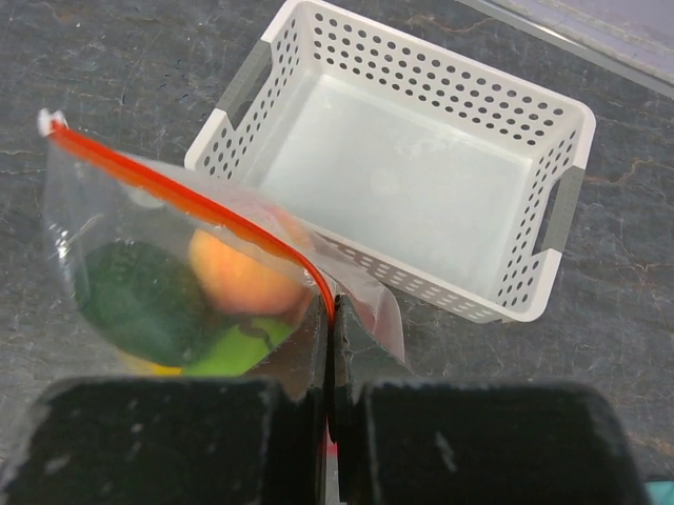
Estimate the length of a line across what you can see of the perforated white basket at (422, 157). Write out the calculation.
True size: about 29.6 cm
Edges: (225, 91), (567, 228)
Size in the image = sqrt((567 - 225)^2 + (228 - 91)^2) = 368 px
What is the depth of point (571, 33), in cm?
48.6
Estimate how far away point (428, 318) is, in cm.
37.6
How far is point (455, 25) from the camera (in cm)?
48.2
